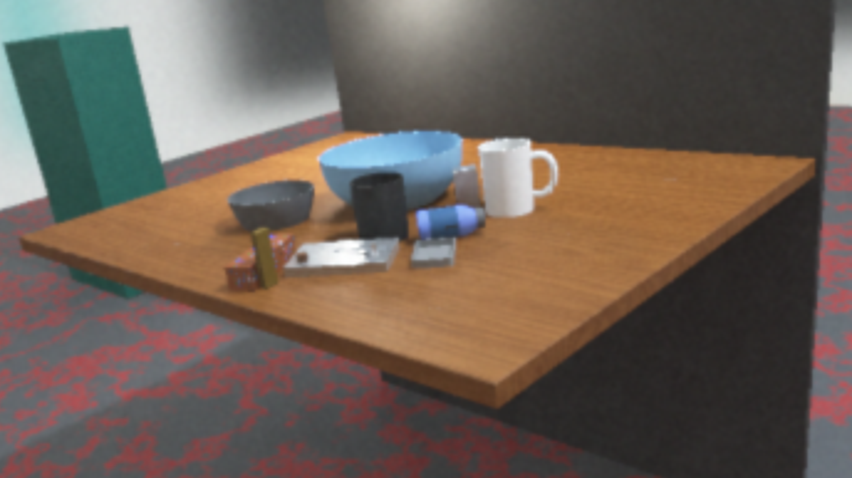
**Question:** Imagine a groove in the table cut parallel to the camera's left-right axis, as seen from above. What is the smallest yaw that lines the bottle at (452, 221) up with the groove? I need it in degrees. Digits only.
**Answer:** 5

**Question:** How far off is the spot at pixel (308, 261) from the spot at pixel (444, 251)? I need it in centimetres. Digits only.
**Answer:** 19.1

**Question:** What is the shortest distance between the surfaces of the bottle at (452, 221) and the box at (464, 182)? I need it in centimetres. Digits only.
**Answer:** 10.0

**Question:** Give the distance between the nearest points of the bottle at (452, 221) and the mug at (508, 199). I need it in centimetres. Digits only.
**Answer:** 5.9

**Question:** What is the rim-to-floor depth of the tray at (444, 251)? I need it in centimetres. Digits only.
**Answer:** 1.1

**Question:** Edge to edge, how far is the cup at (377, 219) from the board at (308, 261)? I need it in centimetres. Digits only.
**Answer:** 1.4

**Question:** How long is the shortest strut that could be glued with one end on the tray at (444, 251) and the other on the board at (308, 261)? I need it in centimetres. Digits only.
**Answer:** 2.8

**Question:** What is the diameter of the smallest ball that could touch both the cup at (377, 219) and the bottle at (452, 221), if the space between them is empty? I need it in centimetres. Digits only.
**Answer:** 1.7

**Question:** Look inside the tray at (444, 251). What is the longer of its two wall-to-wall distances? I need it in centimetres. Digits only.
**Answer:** 8.1

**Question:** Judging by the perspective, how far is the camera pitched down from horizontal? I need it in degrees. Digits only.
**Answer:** 18

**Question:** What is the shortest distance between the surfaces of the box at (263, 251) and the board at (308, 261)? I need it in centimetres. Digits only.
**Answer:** 1.9

